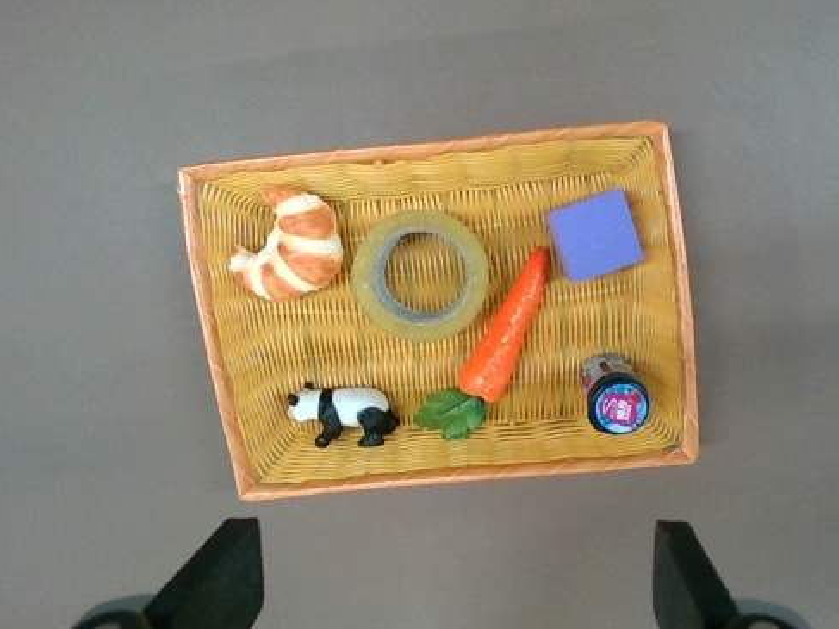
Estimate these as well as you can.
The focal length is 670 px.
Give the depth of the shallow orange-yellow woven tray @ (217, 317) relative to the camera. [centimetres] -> Approx. 56 cm
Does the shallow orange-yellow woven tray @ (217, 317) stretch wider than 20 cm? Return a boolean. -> True
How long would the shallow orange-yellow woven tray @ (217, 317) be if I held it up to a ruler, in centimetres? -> Approx. 40 cm
